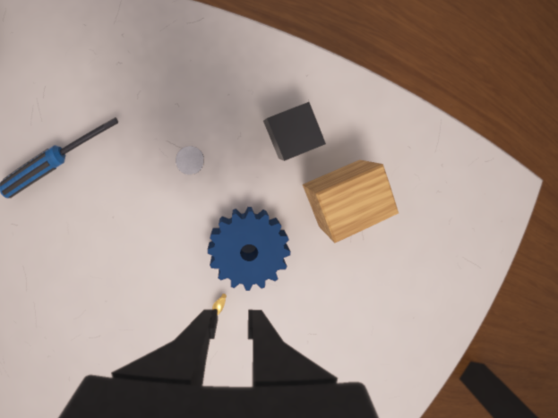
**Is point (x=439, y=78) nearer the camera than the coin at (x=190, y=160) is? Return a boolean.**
false

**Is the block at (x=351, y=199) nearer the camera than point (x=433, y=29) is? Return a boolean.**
true

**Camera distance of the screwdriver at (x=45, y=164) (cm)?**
~19.8 cm

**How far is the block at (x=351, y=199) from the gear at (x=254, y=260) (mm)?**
~77 mm

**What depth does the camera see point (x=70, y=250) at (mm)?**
~228 mm

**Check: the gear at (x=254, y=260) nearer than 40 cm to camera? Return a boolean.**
true

